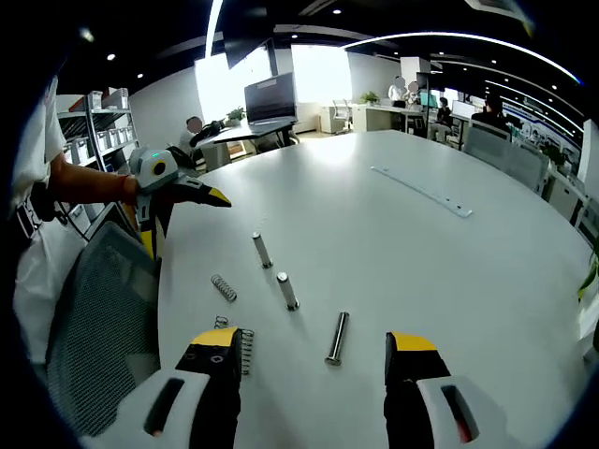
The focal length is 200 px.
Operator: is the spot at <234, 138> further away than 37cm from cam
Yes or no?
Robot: Yes.
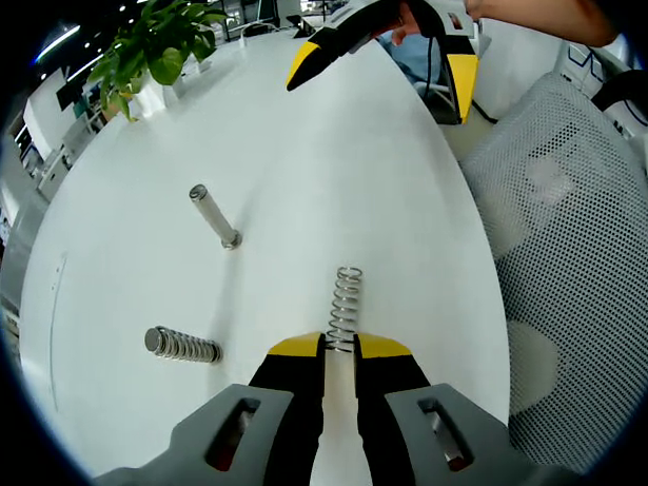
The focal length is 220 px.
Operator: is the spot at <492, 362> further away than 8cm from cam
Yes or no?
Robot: Yes.
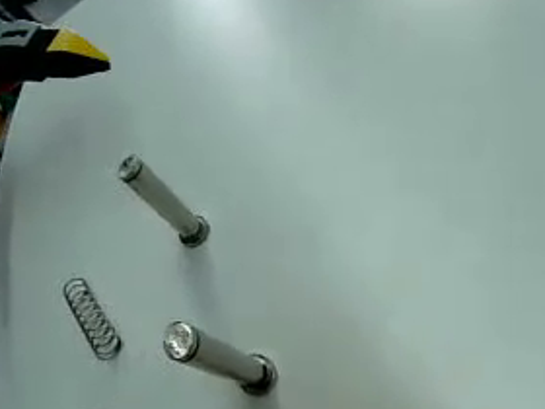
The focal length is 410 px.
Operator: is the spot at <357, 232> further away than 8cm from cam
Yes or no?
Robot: Yes.
